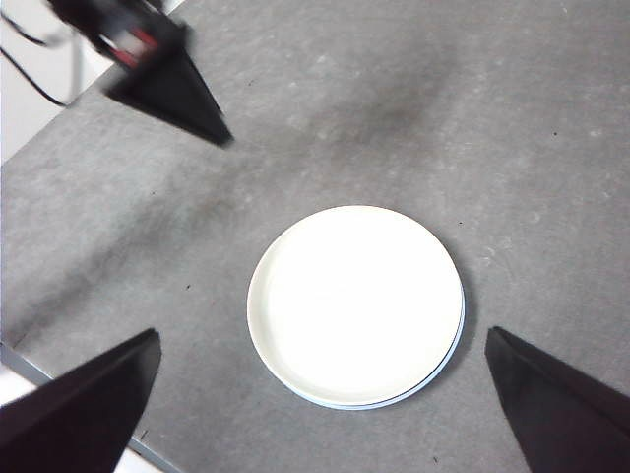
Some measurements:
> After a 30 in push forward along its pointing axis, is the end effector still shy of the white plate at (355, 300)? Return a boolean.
False
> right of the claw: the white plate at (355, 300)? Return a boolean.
True
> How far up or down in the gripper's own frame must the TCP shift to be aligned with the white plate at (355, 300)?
Down by 5.9 in
